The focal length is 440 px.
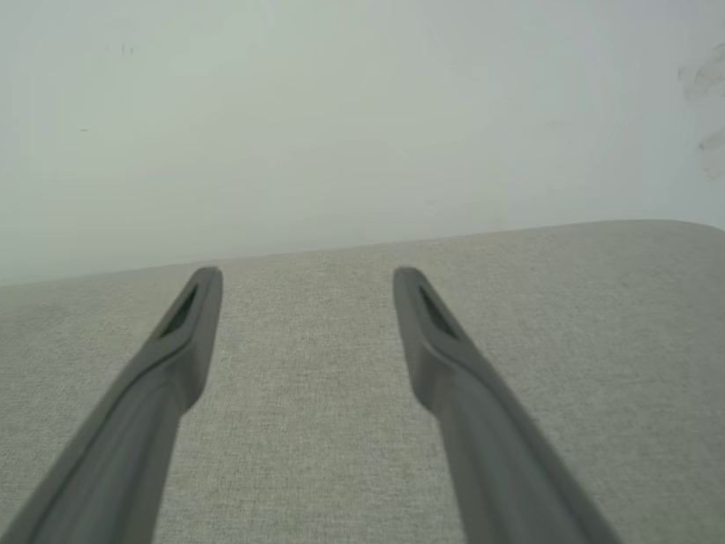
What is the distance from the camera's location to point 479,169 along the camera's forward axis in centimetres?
61.5

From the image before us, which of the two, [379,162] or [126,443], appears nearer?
[126,443]

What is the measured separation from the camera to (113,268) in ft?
2.219

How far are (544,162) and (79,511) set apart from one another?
0.654 metres

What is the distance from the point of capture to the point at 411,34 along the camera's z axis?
529 millimetres

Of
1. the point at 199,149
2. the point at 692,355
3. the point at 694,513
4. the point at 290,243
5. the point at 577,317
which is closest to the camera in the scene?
the point at 694,513

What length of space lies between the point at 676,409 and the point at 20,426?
1.379 feet

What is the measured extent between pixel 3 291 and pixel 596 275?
0.671m

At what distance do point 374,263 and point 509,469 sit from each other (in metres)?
0.380

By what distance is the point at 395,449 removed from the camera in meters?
0.250

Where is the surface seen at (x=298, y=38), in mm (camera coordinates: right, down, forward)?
(-78, -293, 524)

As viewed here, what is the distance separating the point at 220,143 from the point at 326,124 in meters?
0.152

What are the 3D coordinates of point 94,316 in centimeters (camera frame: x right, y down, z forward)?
(-26.7, 4.5, 40.0)

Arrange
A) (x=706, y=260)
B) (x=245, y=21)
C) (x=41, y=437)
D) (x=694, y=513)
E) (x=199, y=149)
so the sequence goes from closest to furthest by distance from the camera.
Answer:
(x=694, y=513) → (x=41, y=437) → (x=706, y=260) → (x=245, y=21) → (x=199, y=149)

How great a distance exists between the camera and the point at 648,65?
22.09 inches

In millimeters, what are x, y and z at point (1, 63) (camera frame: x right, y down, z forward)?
(-500, -292, 517)

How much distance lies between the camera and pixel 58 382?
313 mm

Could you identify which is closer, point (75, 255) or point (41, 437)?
point (41, 437)

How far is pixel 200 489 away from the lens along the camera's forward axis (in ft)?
0.767

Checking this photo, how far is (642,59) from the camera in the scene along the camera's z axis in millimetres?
558

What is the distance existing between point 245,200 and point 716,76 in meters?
0.629

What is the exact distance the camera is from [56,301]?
0.443m

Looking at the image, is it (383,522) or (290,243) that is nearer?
(383,522)
